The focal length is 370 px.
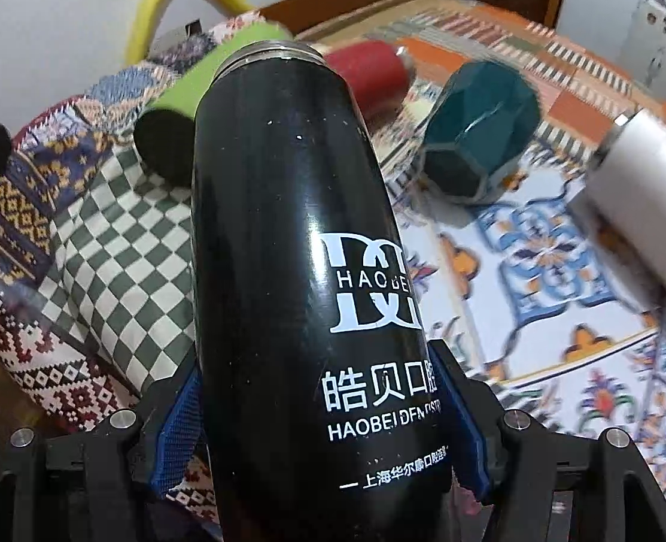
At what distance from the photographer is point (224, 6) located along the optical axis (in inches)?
43.73

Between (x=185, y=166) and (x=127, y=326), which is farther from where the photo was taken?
(x=185, y=166)

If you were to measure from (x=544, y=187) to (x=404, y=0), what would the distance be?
42.42 inches

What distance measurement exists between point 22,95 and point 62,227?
1.010 meters

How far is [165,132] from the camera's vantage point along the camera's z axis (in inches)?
7.84

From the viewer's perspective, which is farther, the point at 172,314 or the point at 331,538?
the point at 172,314

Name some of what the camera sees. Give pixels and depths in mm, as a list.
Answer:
- black cup [303,241]: 83 mm

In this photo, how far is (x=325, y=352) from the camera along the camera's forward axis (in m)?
0.075

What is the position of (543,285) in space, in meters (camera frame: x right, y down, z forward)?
(0.123, 0.010, 0.192)

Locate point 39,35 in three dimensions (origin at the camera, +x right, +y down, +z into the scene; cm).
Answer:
(-84.9, -67.9, 65.1)

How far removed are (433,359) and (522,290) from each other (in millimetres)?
119

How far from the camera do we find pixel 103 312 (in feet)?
0.604

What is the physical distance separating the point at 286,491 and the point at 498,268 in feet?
0.577

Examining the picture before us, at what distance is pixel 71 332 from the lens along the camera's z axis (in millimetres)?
236

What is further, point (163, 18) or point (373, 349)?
point (163, 18)

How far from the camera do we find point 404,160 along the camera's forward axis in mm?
249

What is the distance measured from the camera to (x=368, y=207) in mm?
93

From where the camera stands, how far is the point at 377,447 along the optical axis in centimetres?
6.9
